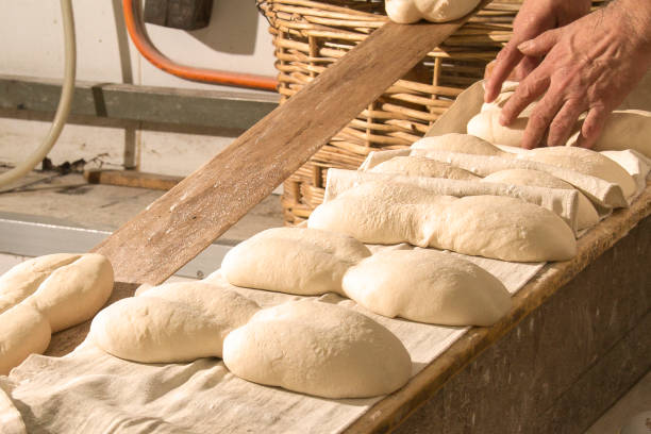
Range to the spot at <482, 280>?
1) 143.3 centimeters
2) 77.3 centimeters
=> 1
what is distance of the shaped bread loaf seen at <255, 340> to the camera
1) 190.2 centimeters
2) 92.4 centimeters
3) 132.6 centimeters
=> 3
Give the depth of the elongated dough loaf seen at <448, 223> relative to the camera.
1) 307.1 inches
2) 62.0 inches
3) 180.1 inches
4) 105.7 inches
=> 2
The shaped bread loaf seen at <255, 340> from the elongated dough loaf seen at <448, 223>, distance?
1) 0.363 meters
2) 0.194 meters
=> 1
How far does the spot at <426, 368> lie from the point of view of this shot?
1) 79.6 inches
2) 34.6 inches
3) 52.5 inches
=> 3
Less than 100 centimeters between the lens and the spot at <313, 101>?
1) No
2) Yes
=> 1
